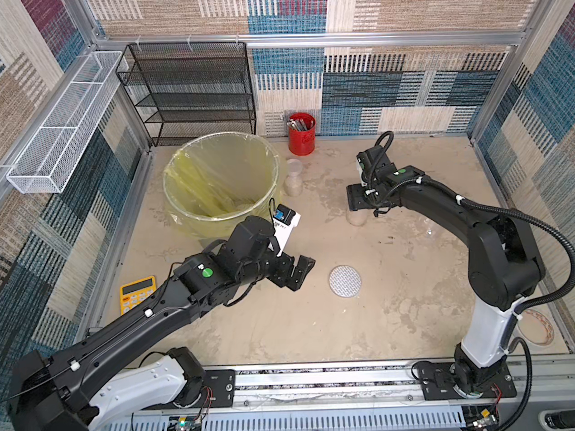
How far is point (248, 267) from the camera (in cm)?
59.6
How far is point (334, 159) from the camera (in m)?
1.18
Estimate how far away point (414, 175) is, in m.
0.68
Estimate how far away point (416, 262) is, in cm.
93.9
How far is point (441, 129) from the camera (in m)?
1.26
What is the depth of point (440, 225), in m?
0.61
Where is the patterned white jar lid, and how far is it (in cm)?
(345, 281), 89.3 cm
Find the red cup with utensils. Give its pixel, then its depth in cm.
(301, 126), 105.8 cm
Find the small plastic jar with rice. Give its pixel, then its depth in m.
(292, 185), 1.042 m
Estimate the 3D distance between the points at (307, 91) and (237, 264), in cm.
71.9
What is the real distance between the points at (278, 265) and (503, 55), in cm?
91.7
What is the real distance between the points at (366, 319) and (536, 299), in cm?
42.3
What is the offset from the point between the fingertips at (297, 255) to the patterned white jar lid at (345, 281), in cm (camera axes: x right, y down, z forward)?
12.4, 10.0, 13.5
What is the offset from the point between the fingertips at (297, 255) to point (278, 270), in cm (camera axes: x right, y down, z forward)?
-3.4, 0.5, -9.8
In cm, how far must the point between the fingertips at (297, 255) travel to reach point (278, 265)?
10.5
